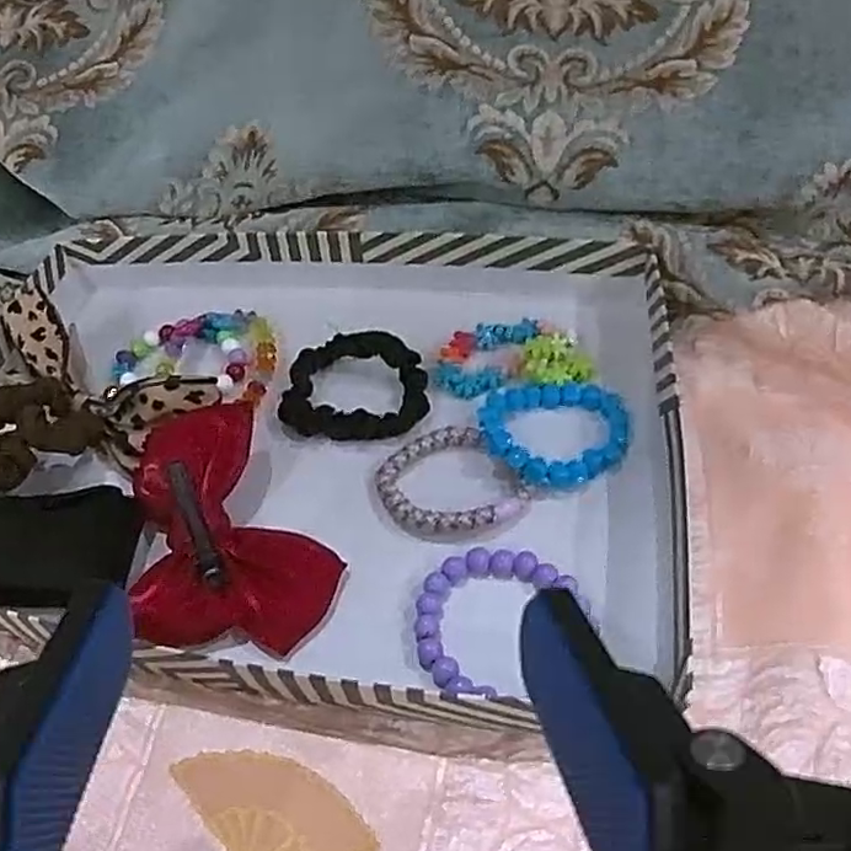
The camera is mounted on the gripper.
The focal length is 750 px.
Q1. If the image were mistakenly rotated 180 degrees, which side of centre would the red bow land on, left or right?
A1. right

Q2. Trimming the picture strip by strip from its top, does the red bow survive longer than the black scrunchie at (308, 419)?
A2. yes

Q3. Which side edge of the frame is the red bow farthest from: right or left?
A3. right

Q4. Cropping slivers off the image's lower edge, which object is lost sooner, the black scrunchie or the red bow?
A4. the red bow

